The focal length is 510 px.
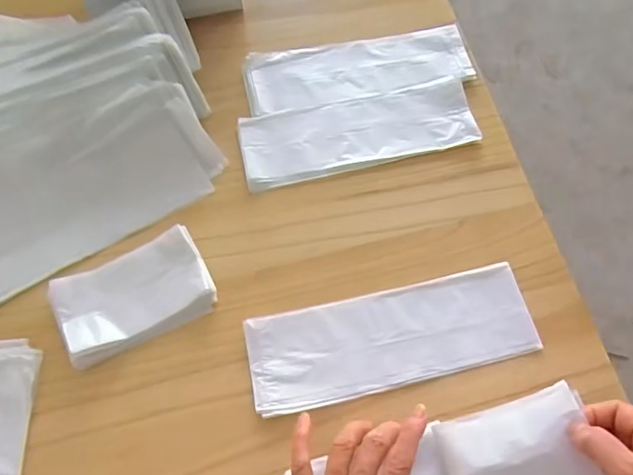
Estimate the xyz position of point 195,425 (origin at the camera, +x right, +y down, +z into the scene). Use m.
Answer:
(-0.101, 0.157, 0.439)

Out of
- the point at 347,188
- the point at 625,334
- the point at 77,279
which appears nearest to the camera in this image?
the point at 77,279

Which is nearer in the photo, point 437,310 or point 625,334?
point 437,310

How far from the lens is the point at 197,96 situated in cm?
54.2

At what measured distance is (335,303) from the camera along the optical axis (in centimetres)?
46.1

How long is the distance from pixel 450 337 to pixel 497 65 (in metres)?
0.92

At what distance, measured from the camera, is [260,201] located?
0.51 metres

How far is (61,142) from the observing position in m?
0.50

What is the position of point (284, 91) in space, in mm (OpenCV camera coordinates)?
(-34, -159, 567)

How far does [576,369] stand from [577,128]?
2.578 ft

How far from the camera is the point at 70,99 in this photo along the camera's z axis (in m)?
0.51

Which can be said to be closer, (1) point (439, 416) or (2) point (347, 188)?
(1) point (439, 416)

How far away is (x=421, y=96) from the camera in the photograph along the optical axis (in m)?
0.55

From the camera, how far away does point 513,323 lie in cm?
44.3

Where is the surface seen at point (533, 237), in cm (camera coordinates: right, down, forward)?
(20.8, 0.0, 47.7)

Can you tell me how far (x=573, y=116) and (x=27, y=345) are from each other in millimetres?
1039

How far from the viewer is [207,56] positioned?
58.8 cm

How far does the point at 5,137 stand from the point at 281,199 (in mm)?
259

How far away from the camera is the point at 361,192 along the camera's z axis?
516 millimetres

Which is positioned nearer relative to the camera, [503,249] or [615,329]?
[503,249]

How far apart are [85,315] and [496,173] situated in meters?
0.41

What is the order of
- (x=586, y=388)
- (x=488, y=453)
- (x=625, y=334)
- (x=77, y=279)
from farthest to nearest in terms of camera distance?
(x=625, y=334) > (x=77, y=279) > (x=586, y=388) > (x=488, y=453)

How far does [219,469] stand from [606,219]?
2.860 ft
